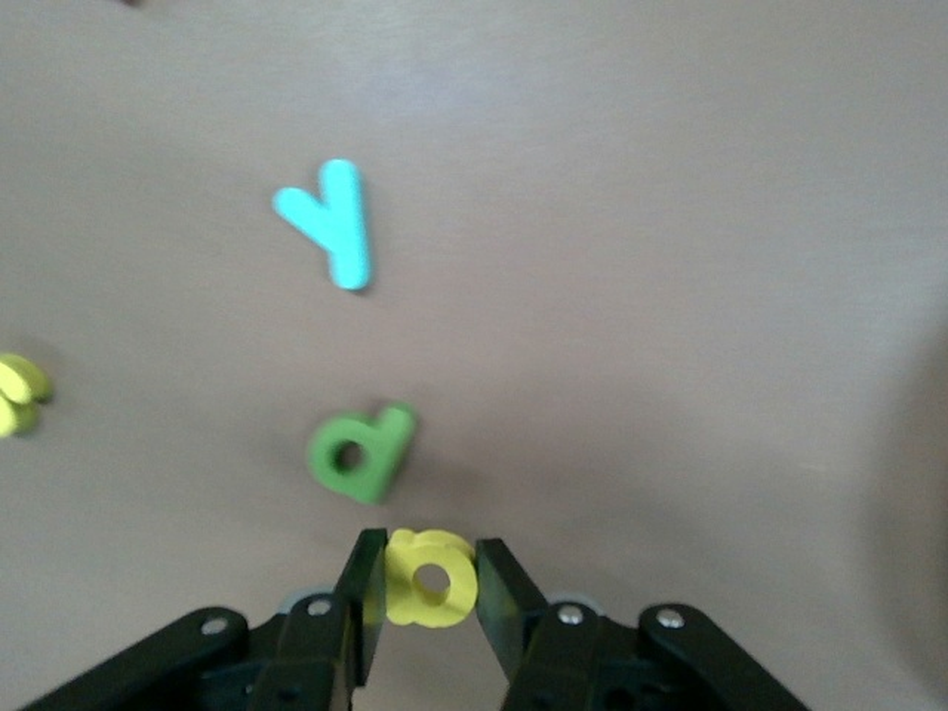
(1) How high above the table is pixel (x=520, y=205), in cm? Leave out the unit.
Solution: 0.0
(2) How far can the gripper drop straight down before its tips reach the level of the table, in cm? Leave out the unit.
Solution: 2.0
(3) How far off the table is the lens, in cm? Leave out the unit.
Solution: 17.0
